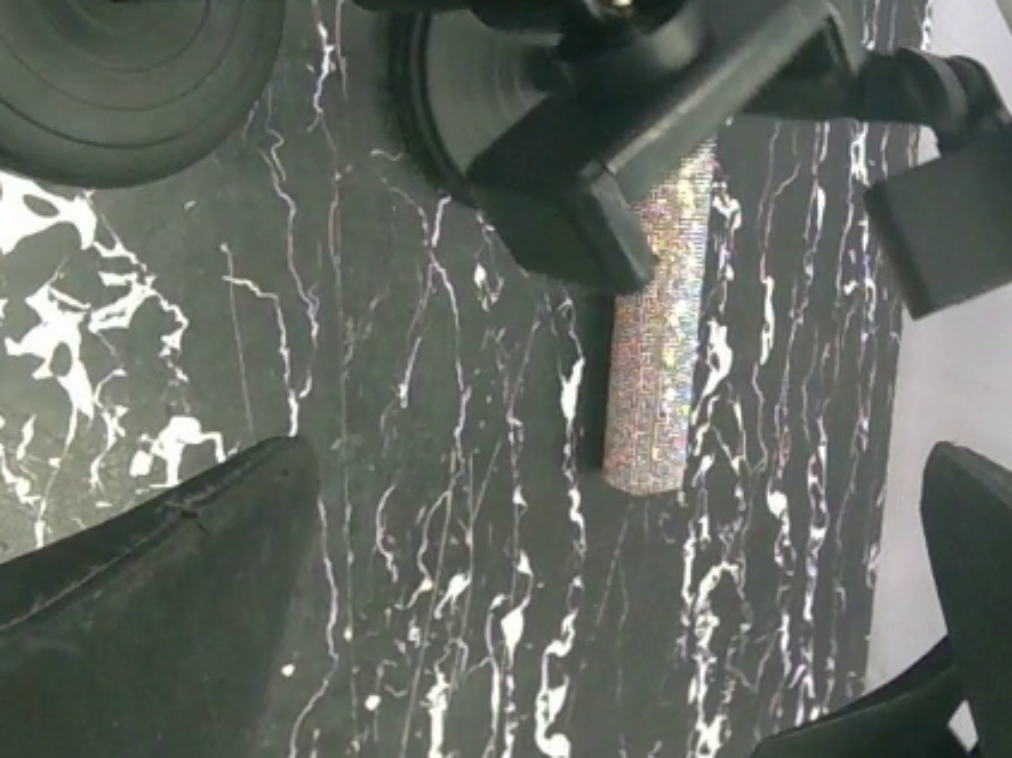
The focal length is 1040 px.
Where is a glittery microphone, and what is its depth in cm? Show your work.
Position in the image: (646, 459)
Opposite edges: (618, 312), (699, 320)
Span in pixels = sqrt((699 - 618)^2 + (320 - 312)^2) = 81 px
True span: about 3.8 cm
Distance from the camera = focal length * true span / span in pixels = 1040 * 3.8 / 81 = 48.8 cm
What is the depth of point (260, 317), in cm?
33.8
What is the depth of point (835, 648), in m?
0.801
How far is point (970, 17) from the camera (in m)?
0.734
